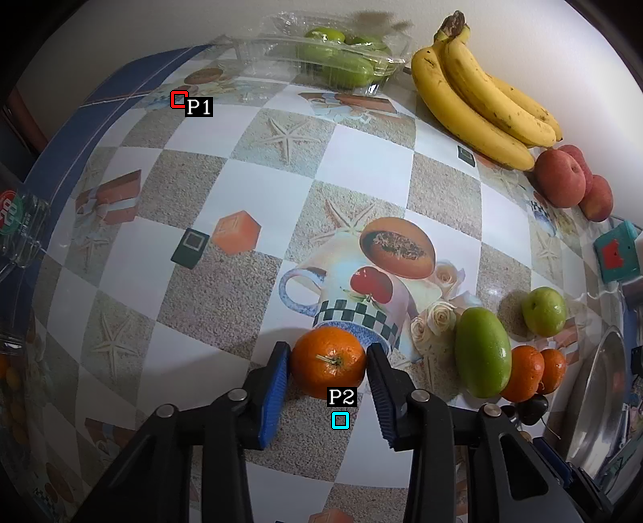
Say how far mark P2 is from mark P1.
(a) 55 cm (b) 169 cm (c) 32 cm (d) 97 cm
(c)
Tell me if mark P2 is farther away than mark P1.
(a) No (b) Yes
(a)
